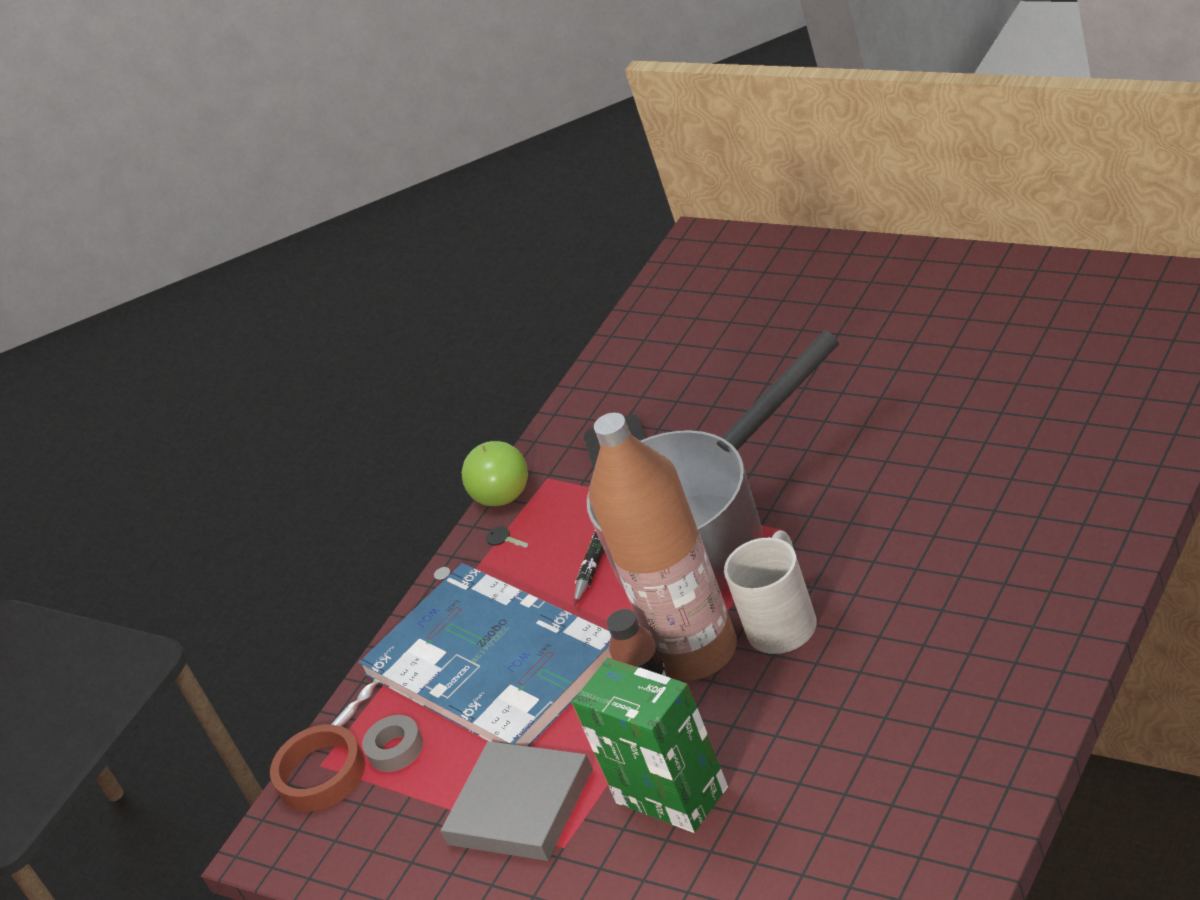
point x=393, y=591 vs the mug located at x=771, y=594 depth delta (m) = 1.77
depth reading for the box located at x=650, y=743 (m) = 2.00
point x=1161, y=819 depth value (m) = 3.10
depth of point x=530, y=714 (m) = 2.22
